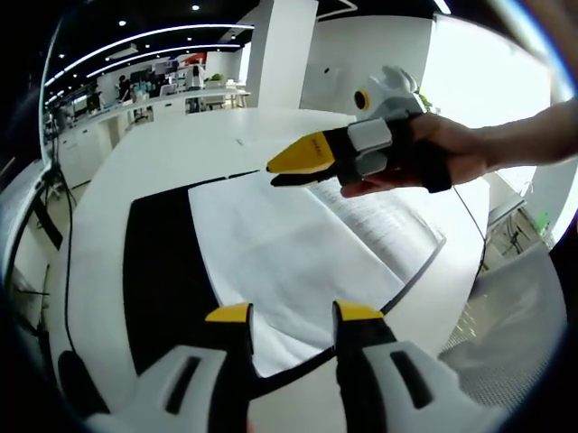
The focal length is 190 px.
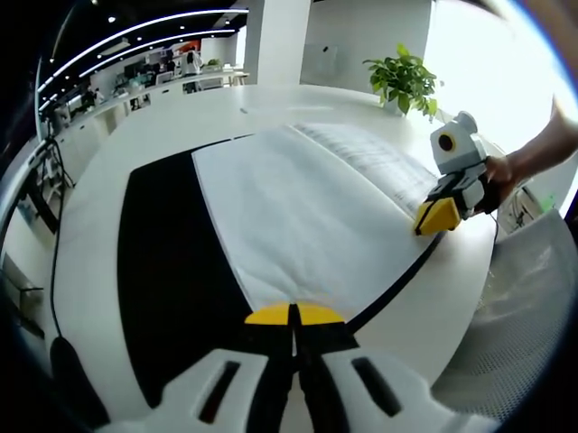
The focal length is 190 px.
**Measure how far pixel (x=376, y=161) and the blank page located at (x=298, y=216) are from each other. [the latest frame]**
17.9 cm.

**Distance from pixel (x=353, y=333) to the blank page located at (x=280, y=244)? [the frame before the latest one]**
15.7 cm.

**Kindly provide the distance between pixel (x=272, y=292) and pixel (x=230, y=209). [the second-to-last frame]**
13.8 cm.

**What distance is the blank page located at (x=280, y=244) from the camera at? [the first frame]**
22.4 cm.

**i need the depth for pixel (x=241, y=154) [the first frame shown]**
41.5 cm.

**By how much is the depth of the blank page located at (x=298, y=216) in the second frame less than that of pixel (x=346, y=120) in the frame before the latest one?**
85.2 cm.

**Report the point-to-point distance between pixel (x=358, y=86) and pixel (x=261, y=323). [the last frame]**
317.1 cm.

